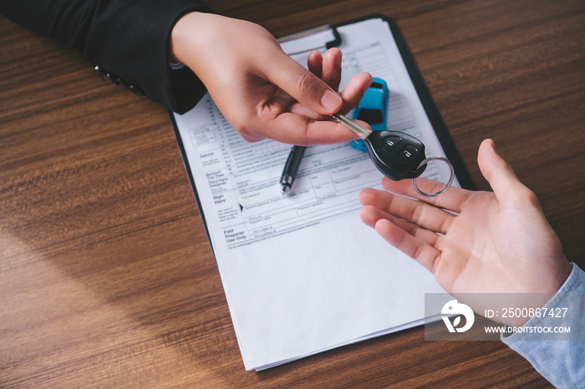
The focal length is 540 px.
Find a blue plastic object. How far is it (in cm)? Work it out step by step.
Pixel: (372, 109)
Edge pixels: (360, 149), (381, 78)
Apparent size = √((381 - 360)² + (149 - 78)²) = 74 px
Real size ≈ 6.2 cm
Distance = focal length · real size / apparent size = 540 · 6.2 / 74 = 45.2 cm
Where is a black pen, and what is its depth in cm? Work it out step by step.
Pixel: (292, 168)
Edge pixels: (282, 194), (299, 146)
Apparent size = √((299 - 282)² + (194 - 146)²) = 51 px
Real size ≈ 4.1 cm
Distance = focal length · real size / apparent size = 540 · 4.1 / 51 = 43.4 cm
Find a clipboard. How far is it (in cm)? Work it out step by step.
Pixel: (310, 219)
Edge pixels: (285, 362), (340, 24)
Apparent size = √((340 - 285)² + (362 - 24)²) = 342 px
Real size ≈ 27.5 cm
Distance = focal length · real size / apparent size = 540 · 27.5 / 342 = 43.4 cm
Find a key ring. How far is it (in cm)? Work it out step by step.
Pixel: (446, 184)
Edge pixels: (421, 195), (448, 159)
Apparent size = √((448 - 421)² + (195 - 159)²) = 45 px
Real size ≈ 3.4 cm
Distance = focal length · real size / apparent size = 540 · 3.4 / 45 = 40.8 cm
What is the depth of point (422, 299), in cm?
42.0
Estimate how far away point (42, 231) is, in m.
0.431
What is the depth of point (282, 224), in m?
0.437
